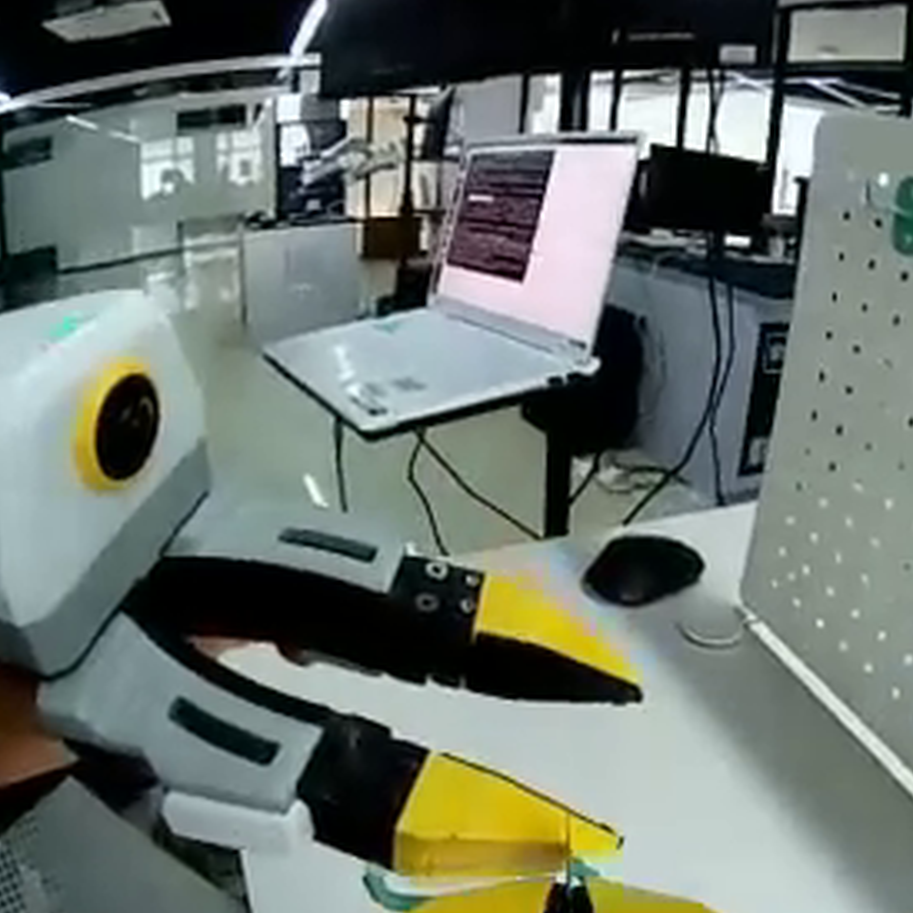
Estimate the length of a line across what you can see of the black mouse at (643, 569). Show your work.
Physical size ≈ 9.5 cm
Opposite edges: (588, 569), (701, 569)
Apparent size = 701 − 588 = 113 px
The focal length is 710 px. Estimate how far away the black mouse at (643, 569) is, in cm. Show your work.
Distance from the camera = focal length × physical size ÷ apparent size = 710 × 9.5 ÷ 113 = 59.7 cm
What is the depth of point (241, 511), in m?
0.167
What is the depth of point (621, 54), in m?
0.497
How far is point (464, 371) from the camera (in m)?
0.689
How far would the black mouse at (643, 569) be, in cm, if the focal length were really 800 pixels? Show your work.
Distance from the camera = focal length × physical size ÷ apparent size = 800 × 9.5 ÷ 113 = 67.3 cm
